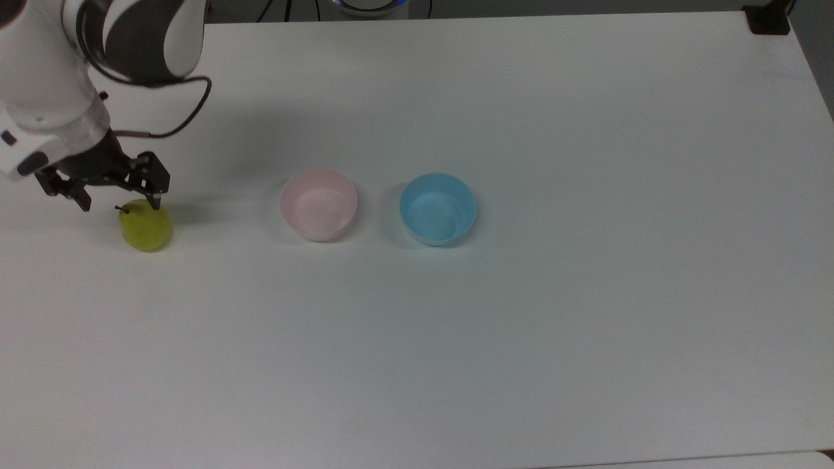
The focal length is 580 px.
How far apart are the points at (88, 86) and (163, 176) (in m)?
0.17
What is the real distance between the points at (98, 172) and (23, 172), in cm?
8.6
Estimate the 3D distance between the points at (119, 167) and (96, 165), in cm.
4.0
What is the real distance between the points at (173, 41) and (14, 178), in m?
0.23
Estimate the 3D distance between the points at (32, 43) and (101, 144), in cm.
15.9
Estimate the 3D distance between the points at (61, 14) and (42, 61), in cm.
6.2
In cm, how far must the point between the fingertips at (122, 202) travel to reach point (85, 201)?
4.5
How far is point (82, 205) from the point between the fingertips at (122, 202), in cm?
4.8
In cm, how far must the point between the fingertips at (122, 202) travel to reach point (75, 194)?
5.8
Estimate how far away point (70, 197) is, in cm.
76.8
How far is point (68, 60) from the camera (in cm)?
56.5
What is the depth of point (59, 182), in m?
0.75
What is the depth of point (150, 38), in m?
0.55
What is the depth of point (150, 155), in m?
0.73
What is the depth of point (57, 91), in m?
0.56
